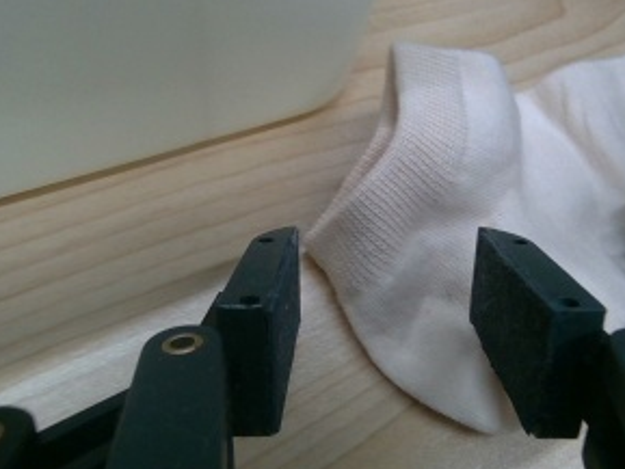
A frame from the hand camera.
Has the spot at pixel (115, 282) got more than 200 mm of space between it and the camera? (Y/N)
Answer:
N
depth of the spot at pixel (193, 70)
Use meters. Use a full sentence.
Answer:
The spot at pixel (193, 70) lies at roughly 0.109 m from the camera.
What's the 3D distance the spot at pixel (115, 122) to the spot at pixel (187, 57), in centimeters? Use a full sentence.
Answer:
Between the spot at pixel (115, 122) and the spot at pixel (187, 57), the distance is 2.3 cm.
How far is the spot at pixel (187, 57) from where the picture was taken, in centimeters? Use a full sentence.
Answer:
The spot at pixel (187, 57) appears at a camera distance of 10.5 cm.
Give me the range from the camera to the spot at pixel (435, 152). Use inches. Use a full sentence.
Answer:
The distance between the lens and the spot at pixel (435, 152) is 4.2 in.
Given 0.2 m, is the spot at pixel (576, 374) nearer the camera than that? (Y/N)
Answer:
Y
